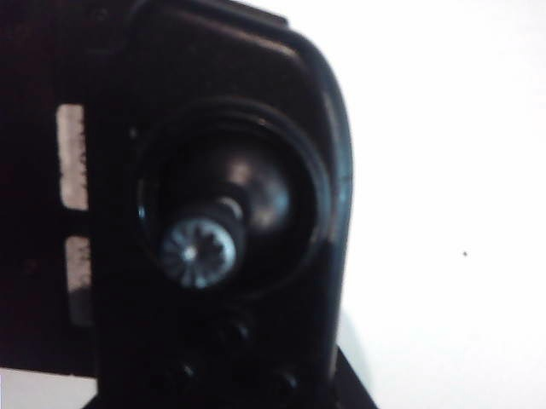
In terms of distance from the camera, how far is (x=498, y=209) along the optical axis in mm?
93

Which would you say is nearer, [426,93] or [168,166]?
[168,166]

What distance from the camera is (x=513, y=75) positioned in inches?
3.32

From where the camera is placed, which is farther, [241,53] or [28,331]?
[28,331]

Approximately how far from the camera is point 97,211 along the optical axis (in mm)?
62

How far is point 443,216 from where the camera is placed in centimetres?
9.5

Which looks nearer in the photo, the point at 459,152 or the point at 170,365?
the point at 170,365

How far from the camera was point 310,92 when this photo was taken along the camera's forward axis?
0.056 metres

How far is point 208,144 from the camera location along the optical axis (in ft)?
0.193

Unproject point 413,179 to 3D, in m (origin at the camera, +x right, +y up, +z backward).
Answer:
(0.032, 0.006, -0.093)

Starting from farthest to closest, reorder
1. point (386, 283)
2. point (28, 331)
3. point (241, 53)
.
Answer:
1. point (386, 283)
2. point (28, 331)
3. point (241, 53)

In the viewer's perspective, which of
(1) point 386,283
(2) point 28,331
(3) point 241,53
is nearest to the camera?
(3) point 241,53

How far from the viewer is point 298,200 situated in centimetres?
5.9

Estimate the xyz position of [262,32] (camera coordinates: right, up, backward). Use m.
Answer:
(-0.002, 0.025, -0.057)

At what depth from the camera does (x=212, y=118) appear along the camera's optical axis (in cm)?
5.8

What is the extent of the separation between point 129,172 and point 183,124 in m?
0.012

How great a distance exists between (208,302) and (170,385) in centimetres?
1.8

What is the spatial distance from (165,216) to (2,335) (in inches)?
2.11

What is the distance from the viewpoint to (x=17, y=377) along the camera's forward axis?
0.406 feet

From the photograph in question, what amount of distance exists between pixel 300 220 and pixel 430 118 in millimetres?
48

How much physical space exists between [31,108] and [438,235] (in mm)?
91

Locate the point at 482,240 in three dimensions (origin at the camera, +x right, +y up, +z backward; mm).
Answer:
(50, -9, -96)

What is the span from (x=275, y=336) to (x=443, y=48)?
0.227 feet
